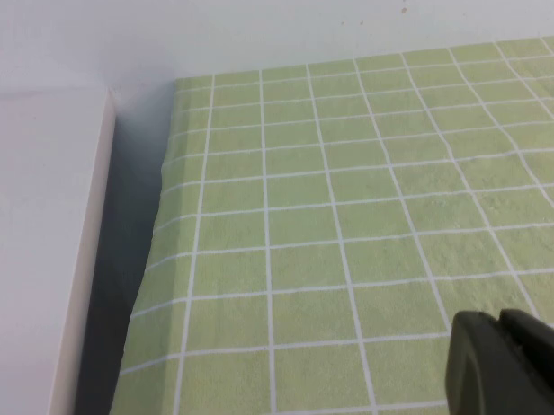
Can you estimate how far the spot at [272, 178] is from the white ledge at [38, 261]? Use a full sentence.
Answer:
Between the white ledge at [38, 261] and the spot at [272, 178], the distance is 19.1 centimetres.
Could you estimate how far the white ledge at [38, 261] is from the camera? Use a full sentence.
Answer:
The range from the camera to the white ledge at [38, 261] is 40.8 centimetres.
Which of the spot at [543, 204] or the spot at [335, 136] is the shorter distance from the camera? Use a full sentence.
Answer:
Of the spot at [335, 136] and the spot at [543, 204], the one nearer the lens is the spot at [543, 204].
